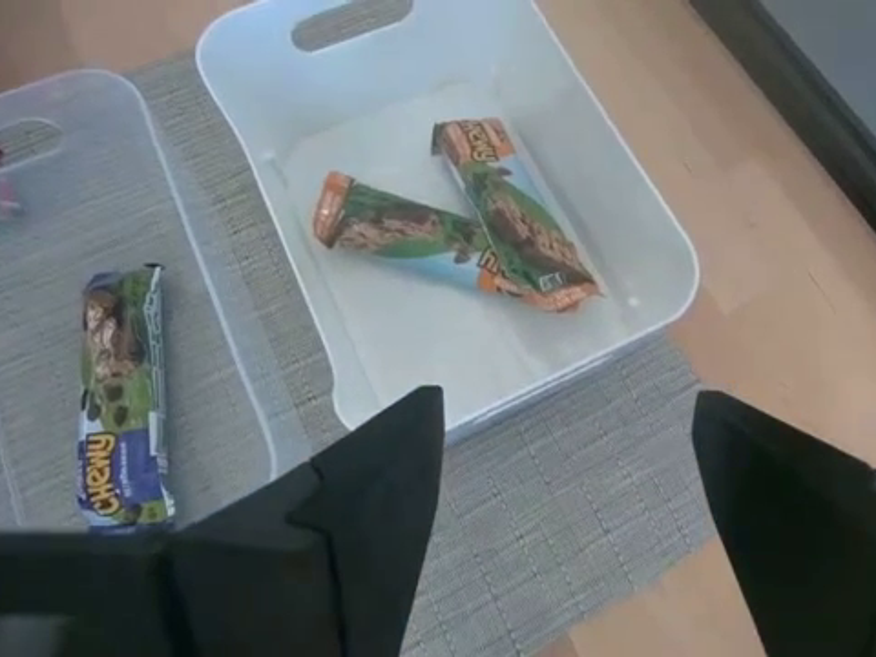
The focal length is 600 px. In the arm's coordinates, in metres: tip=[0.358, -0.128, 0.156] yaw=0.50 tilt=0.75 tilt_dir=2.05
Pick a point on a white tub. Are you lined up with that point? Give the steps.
White tub: at (464, 203)
Going straight down, the gripper lands at: (534, 513)
Error right in the image ~ -0.036 m
Error up in the image ~ 0.152 m
Image right, in the arm's axes = (cos(yaw), sin(yaw)) = (cos(0.50), sin(0.50)) = (0.878, 0.479)
Image up, in the arm's axes = (-sin(yaw), cos(yaw)) = (-0.479, 0.878)
Move = error right * image right + error up * image up = -0.036 * (0.878, 0.479) + 0.152 * (-0.479, 0.878) = (-0.104, 0.116) m
Target = tip + move = (0.358, -0.128) + (-0.104, 0.116) = (0.254, -0.012) m
Length of the move = sqrt((-0.104)**2 + 0.116**2) = 0.156 m
Lined up (within 0.02 m)? 0.156 >= 0.02, so no
